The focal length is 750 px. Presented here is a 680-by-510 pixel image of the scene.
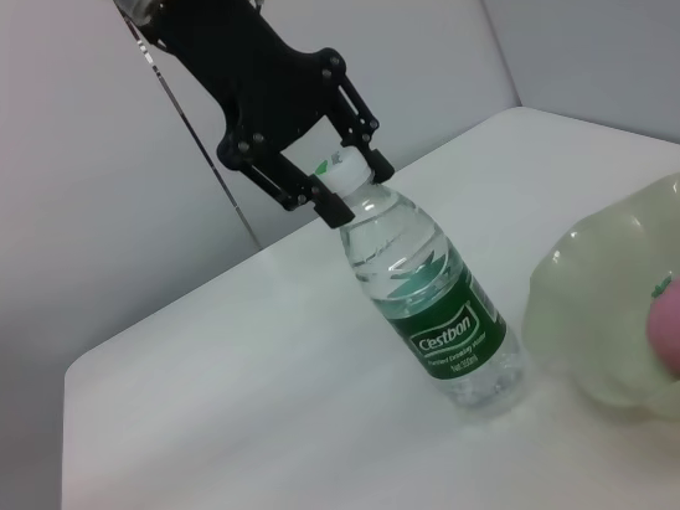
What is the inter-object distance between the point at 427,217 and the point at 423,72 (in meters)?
0.470

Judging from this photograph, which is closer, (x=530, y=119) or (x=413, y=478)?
(x=413, y=478)

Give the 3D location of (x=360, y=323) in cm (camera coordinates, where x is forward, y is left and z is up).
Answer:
(63.7, -1.7, -5.8)

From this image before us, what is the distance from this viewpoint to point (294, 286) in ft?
2.462

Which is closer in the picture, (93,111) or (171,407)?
(171,407)

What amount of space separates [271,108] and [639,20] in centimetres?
39.2

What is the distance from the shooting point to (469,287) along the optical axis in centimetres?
43.8

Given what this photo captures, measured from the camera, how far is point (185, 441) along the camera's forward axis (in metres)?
0.600

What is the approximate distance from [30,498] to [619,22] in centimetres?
80.2

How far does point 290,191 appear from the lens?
1.295 feet

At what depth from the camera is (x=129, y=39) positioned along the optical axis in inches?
30.27

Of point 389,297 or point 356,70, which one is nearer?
point 389,297

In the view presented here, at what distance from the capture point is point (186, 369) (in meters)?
0.700

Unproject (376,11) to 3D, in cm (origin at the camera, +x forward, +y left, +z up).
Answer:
(82.4, -4.0, 26.6)

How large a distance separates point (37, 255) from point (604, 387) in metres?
0.608

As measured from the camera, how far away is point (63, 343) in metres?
0.837

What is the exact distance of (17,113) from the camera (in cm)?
74.7
